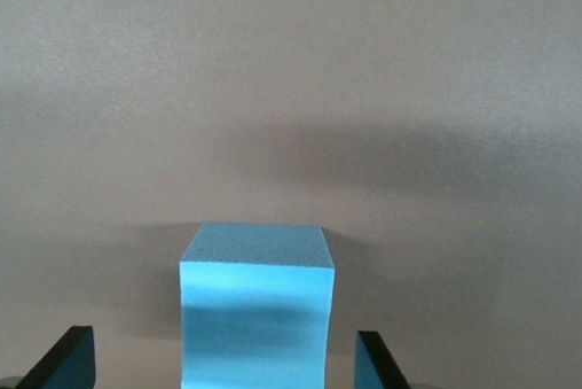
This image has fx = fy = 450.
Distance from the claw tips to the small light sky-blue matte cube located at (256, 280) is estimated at 3.0cm.
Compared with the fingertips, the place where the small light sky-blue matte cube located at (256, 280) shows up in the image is higher.
